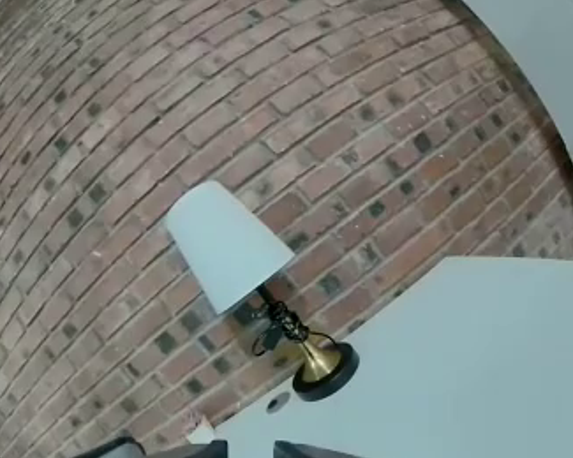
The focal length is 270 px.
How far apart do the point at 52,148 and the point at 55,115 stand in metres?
0.09

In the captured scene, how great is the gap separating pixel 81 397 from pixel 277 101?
2.752ft

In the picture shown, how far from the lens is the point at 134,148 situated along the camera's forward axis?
0.54m

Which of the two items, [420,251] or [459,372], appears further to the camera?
[420,251]

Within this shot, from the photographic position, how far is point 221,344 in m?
0.51

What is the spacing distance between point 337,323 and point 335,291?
0.07 meters

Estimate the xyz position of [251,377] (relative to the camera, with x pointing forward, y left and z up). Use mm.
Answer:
(506, 71, -317)

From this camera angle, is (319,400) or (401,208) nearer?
(319,400)

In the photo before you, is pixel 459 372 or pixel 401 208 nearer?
pixel 459 372

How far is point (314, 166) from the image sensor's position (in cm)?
57.0

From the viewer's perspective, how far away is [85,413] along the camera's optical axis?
0.45 metres

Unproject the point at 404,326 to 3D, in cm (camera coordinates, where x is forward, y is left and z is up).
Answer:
(43.3, -21.2, -16.0)

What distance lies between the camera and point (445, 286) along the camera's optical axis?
0.47 m

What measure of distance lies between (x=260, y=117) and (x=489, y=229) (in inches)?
23.12

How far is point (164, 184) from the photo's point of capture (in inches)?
21.06

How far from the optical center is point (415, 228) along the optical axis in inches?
22.75

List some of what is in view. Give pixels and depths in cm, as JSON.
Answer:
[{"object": "lamp", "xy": [231, 252], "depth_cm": 37.0}]

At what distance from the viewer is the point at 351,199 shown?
569 mm
